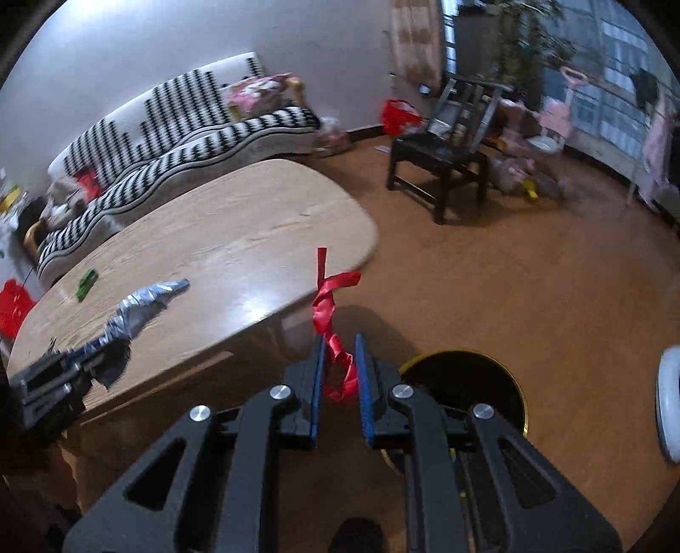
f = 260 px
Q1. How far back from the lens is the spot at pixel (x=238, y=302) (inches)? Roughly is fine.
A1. 11 in

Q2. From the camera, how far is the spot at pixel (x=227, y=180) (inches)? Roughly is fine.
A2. 22 in

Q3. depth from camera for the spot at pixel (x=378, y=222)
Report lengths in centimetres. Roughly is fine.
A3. 110 cm

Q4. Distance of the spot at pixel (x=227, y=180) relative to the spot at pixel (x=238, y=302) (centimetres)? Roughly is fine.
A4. 43 cm

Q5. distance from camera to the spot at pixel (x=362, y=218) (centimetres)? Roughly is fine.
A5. 36 cm

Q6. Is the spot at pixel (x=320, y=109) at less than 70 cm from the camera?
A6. no

